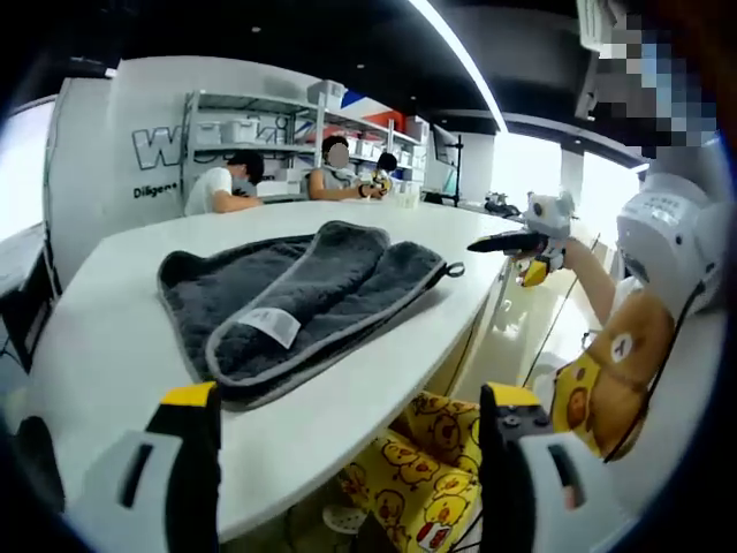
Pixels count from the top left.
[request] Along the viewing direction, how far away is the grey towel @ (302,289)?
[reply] 0.247 meters.
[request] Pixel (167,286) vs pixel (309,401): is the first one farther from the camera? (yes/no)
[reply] Yes.
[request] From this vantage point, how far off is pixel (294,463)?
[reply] 0.112 meters.
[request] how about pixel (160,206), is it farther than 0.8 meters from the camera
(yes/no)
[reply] Yes.
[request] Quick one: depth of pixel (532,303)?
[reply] 2.228 meters.
